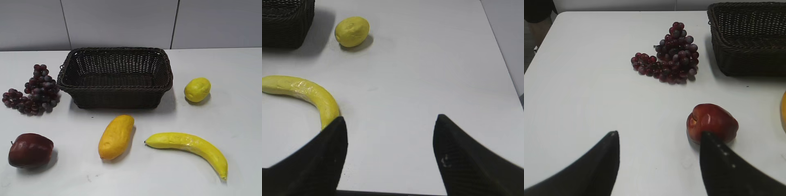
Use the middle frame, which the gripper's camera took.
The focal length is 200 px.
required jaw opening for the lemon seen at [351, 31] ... 8.8 centimeters
